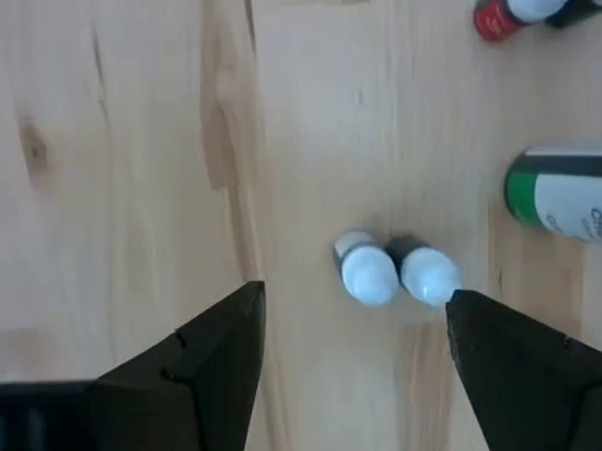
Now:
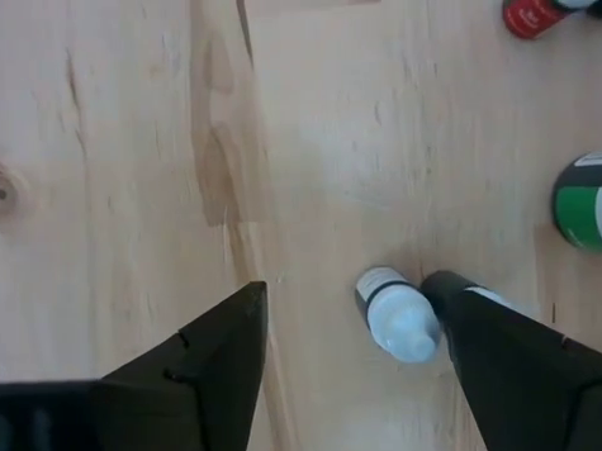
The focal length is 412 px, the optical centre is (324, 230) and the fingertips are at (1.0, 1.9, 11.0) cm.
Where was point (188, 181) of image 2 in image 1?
[195, 146]
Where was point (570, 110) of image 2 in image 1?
[526, 105]
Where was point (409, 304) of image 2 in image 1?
[376, 261]
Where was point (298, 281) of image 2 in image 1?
[286, 239]
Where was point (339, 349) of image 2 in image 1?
[316, 296]
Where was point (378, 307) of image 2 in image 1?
[350, 262]
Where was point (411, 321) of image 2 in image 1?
[376, 274]
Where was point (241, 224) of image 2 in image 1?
[239, 188]
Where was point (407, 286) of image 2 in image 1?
[376, 248]
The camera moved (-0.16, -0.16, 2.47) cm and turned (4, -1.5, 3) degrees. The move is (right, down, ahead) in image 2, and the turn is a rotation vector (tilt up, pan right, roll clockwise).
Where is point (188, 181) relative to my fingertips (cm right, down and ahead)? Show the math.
In image 1: (195, 146)
Lens distortion: small
With the camera's turn undone = (195, 146) rotated by (-4, 1.5, -3) degrees = (205, 183)
Shift in x = 205 - 188 = 17 px
Pixels from centre = 205 - 324 = -119 px
Depth = (focal length * move right - pixels from centre * move ahead) / shift = (412 * (-0.16) - (-119) * 2.47) / 17 = (-65.92 - (-293.93)) / 17 = 228.01 / 17 = 13.4 cm
Right of the camera = (x - centre x) * depth / focal length = (188 - 324) * 13.4 / 412 = -4.4 cm
Down from the camera = (y - centre y) * depth / focal length = (181 - 230) * 13.4 / 412 = -1.6 cm
From the fingertips = (right, down, depth) - fingertips = (-4.4, -1.6, 13.4) - (1.0, 1.9, 11.0) = (-5.4, -3.5, 2.4) cm
Between the fingers? no
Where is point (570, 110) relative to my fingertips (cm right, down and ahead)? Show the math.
In image 1: (526, 105)
Lens distortion: small
With the camera's turn undone = (526, 105) rotated by (-4, 1.5, -3) degrees = (529, 124)
Shift in x = 529 - 570 = -41 px
Pixels from centre = 529 - 324 = 205 px
Depth = (focal length * move right - pixels from centre * move ahead) / shift = (412 * (-0.16) - 205 * 2.47) / (-41) = (-65.92 - 506.35) / (-41) = -572.27 / (-41) = 14.0 cm
Right of the camera = (x - centre x) * depth / focal length = (570 - 324) * 14.0 / 412 = 8.4 cm
Down from the camera = (y - centre y) * depth / focal length = (110 - 230) * 14.0 / 412 = -4.1 cm
From the fingertips = (right, down, depth) - fingertips = (8.4, -4.1, 14.0) - (1.0, 1.9, 11.0) = (7.4, -6.0, 3.0) cm
Between the fingers? no
